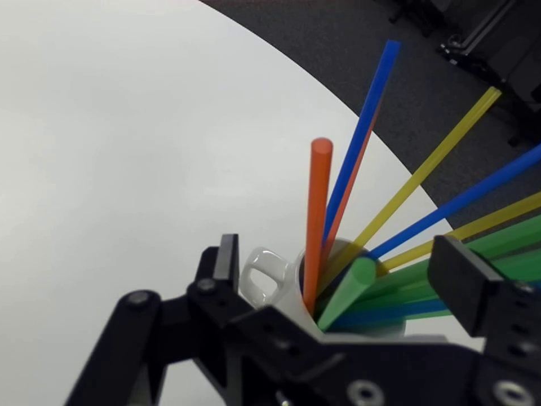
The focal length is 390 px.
How far off is the spot at (427, 70) from the handle at (260, 257)? Use millimeters. Number only.
3010
Tell me the distance from the viewpoint to the handle at (260, 257). Use millimeters. Number only.
278
Please give distance of the spot at (68, 23) from the spot at (9, 64). Use millimeters. Number only.
106
